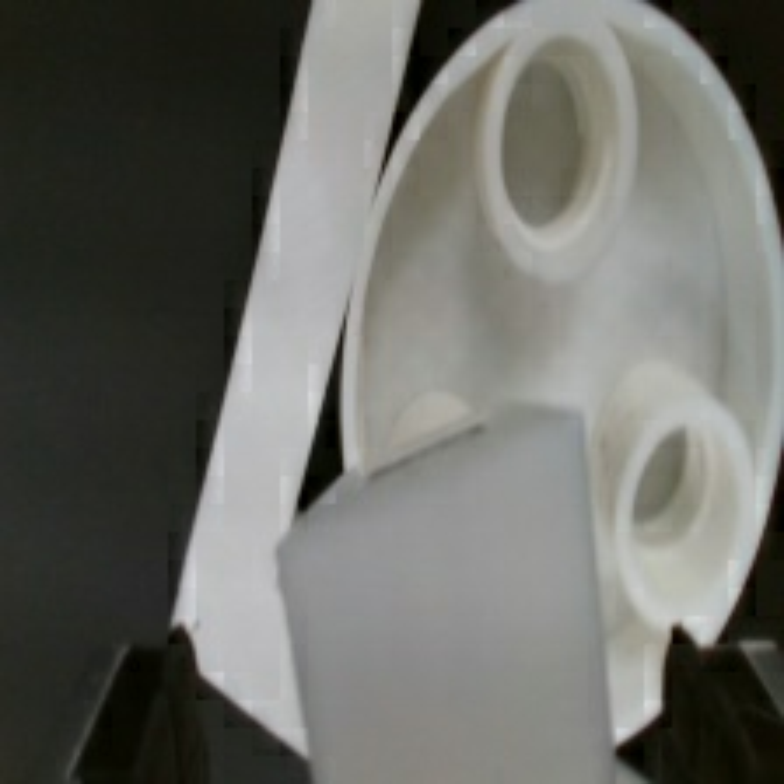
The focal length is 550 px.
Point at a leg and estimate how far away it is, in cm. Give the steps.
Location: (474, 596)
Edge pixels: (288, 619), (595, 592)
Apparent size = sqrt((595 - 288)^2 + (619 - 592)^2) = 308 px
Real size ≈ 3.6 cm
Distance from the camera = focal length * real size / apparent size = 550 * 3.6 / 308 = 6.4 cm
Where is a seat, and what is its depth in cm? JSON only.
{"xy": [439, 264], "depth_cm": 14.4}
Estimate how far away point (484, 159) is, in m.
0.126
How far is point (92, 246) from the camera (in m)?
0.150
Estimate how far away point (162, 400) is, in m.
0.156
